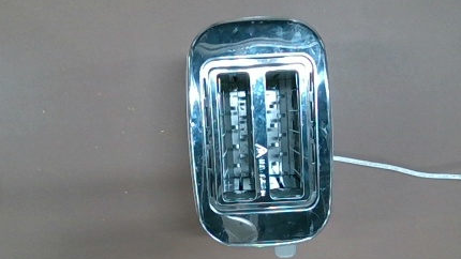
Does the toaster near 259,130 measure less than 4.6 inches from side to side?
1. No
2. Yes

1

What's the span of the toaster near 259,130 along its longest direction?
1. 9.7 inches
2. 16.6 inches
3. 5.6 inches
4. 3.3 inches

1

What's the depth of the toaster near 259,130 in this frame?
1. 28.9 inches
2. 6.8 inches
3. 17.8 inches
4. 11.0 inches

3

